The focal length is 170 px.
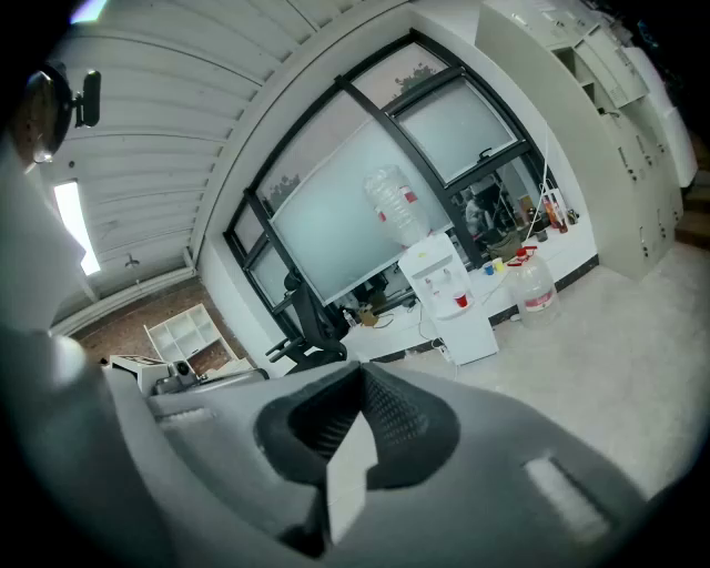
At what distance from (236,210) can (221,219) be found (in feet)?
0.912

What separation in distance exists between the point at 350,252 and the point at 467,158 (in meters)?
1.376

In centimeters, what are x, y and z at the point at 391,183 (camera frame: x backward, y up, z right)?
(-80.9, 51.6, 17.9)

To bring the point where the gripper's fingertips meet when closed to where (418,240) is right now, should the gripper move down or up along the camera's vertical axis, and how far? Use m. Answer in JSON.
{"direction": "up", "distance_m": 0.280}

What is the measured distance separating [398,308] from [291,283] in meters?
1.004

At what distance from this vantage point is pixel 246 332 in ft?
8.034

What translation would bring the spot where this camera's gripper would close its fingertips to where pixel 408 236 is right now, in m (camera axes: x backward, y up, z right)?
(-0.785, 0.297, 0.293)

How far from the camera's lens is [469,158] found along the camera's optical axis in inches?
40.47

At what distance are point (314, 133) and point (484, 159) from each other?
5.404ft

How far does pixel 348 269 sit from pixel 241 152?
179.9 centimetres

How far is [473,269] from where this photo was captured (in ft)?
4.186

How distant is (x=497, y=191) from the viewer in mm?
1103

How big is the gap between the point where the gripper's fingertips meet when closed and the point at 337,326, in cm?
191.6

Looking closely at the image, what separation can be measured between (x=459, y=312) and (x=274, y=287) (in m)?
2.322

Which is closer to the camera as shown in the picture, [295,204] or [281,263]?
[295,204]

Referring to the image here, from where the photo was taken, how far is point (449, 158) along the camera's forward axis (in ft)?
3.564

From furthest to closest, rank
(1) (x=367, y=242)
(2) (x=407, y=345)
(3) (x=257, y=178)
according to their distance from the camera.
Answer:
1. (3) (x=257, y=178)
2. (1) (x=367, y=242)
3. (2) (x=407, y=345)

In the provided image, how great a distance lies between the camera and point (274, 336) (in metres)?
2.290

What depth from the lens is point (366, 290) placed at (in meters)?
1.958

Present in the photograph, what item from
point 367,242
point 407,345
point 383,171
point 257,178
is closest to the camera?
point 383,171

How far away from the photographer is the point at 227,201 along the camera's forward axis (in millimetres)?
1834

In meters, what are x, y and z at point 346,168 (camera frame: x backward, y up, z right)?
(-1.425, 1.078, -0.101)

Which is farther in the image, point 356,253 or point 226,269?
point 226,269

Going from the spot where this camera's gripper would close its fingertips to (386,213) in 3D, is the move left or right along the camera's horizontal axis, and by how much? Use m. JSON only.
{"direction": "right", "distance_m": 0.169}

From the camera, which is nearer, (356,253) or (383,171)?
(383,171)

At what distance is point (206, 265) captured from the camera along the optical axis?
237.0 cm

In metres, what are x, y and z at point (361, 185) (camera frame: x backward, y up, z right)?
(-1.442, 0.887, 0.036)
